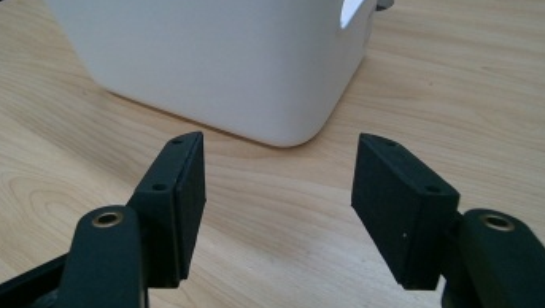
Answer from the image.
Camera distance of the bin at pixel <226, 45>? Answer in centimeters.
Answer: 20
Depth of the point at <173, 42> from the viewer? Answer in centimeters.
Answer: 22
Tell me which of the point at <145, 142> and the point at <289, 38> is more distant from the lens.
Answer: point at <145, 142>
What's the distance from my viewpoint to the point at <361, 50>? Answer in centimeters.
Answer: 29
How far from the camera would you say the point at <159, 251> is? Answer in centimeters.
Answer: 7
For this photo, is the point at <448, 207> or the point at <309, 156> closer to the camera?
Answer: point at <448, 207>
